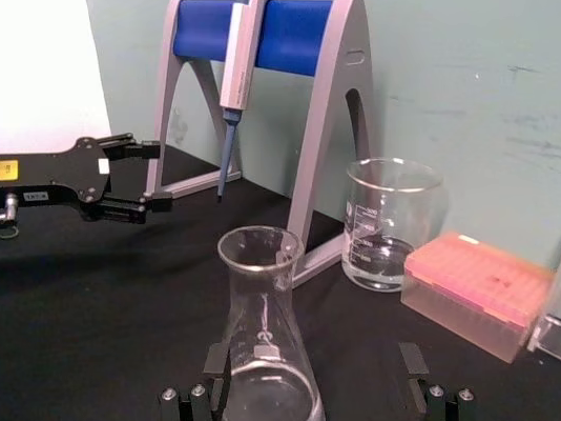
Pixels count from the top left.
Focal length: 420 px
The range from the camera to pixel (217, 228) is 54 centimeters.
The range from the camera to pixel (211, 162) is 78 centimeters.
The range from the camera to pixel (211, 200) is 62 centimeters.
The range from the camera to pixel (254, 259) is 24 centimeters.
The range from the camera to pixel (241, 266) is 20 centimeters.
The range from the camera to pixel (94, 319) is 38 centimeters.
